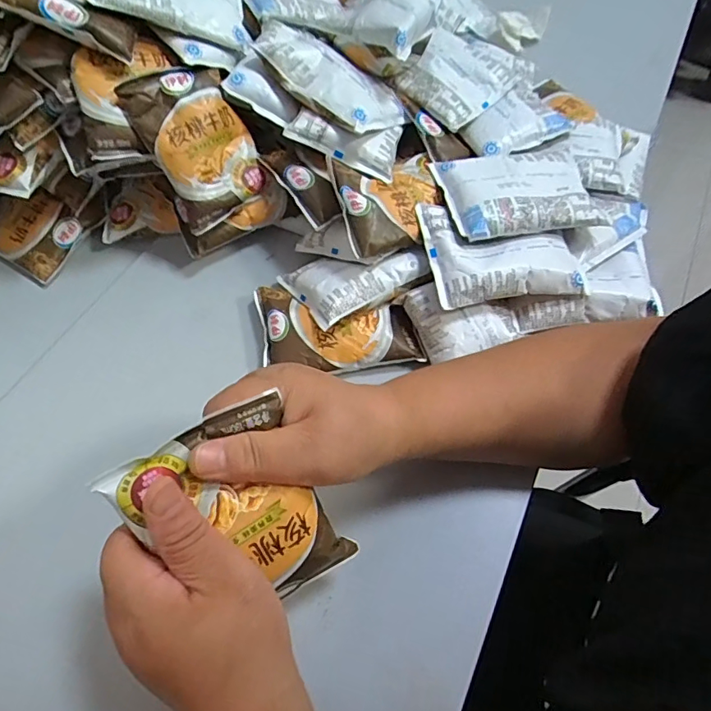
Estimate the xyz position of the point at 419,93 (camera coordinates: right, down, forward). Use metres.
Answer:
(0.061, -0.246, 0.466)

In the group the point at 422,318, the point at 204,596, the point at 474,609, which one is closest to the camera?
the point at 204,596

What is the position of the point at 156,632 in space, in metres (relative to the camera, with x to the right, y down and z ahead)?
(-0.086, 0.120, 0.216)

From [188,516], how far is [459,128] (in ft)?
1.327

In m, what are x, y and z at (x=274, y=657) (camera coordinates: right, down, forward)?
(-0.037, 0.138, 0.228)

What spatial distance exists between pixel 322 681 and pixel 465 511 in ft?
0.455

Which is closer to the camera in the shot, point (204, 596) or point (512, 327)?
point (204, 596)

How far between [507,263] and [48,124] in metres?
0.392

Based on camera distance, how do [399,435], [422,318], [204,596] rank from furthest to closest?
1. [422,318]
2. [399,435]
3. [204,596]

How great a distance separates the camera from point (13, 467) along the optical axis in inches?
14.53

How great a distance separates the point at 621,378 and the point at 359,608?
222 mm

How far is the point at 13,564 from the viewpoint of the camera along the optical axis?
0.335 meters

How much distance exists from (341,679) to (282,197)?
0.384 m

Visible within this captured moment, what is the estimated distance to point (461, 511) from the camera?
0.346 m

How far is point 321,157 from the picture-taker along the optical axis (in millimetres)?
432

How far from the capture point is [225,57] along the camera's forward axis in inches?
17.28

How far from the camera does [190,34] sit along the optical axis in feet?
1.375

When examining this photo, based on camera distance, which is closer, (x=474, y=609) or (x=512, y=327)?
(x=474, y=609)

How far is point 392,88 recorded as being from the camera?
1.558 feet

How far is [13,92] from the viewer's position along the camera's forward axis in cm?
39.5

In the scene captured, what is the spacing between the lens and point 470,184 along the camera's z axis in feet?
1.347

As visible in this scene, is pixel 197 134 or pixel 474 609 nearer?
pixel 474 609

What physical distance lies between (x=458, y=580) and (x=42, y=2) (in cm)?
50.4
